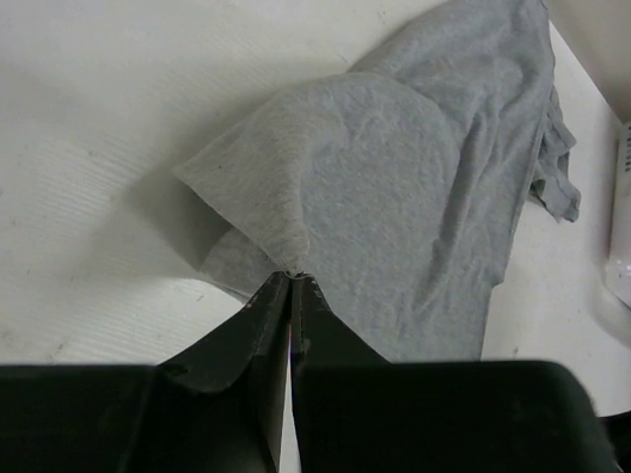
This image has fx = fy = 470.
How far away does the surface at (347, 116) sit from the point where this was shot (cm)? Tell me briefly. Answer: It's about 33.5 cm away.
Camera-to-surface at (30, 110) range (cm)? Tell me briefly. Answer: Around 22.3 cm.
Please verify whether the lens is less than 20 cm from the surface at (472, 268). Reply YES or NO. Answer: NO
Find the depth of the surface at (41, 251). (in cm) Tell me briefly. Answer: 22.3 cm.
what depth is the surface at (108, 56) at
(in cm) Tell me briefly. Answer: Looks like 24.8 cm.
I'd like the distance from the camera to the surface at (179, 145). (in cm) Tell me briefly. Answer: Roughly 27.2 cm from the viewpoint.
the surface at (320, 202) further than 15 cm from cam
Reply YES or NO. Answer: YES
